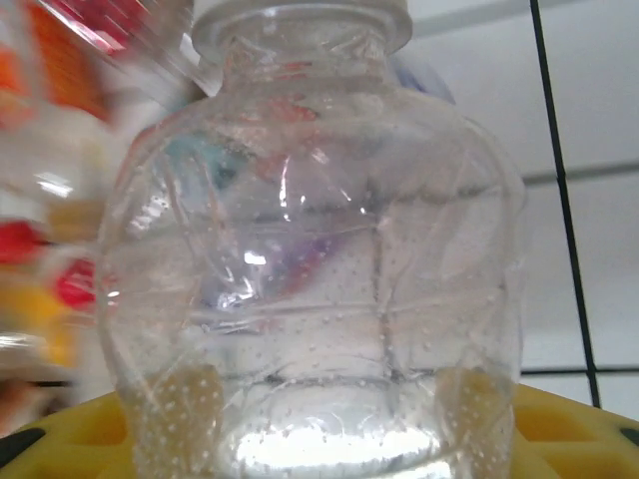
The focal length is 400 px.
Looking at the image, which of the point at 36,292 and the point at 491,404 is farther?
the point at 36,292

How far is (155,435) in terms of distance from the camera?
0.204ft

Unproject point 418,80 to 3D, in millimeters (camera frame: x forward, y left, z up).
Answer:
(230, -59, 96)

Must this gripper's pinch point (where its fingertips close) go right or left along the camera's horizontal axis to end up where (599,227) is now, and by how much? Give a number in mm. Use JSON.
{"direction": "right", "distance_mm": 142}

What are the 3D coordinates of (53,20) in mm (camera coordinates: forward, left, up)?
(247, 168, 141)

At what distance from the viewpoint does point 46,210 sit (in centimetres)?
29.4

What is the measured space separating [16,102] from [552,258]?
31.7 centimetres

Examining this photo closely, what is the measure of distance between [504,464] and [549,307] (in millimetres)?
175

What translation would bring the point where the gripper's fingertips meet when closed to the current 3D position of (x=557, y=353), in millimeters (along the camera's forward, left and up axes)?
(107, -120, -22)

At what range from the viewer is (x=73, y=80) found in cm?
25.1

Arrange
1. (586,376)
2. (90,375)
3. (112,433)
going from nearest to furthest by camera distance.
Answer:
(112,433), (586,376), (90,375)

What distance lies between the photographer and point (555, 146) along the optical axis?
8.21 inches

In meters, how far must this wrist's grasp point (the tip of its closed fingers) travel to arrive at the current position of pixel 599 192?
0.189

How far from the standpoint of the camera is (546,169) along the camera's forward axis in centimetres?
20.9

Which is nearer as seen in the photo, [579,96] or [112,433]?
[112,433]

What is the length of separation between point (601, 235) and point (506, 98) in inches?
3.46

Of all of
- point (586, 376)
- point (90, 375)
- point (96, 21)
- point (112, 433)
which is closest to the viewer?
point (112, 433)

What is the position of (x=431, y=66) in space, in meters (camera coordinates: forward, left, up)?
(0.229, -0.066, 0.104)

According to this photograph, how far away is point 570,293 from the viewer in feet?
0.660

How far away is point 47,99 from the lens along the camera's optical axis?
0.779ft

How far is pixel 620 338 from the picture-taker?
0.636ft

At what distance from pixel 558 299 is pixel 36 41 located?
0.336 m

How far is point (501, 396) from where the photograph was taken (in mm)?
72

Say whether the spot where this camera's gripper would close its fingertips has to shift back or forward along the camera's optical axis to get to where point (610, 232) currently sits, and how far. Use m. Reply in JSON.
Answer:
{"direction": "forward", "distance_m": 0.106}

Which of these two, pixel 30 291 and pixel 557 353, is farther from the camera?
pixel 30 291

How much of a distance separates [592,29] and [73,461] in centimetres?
27.8

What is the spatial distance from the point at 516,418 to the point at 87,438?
0.072 meters
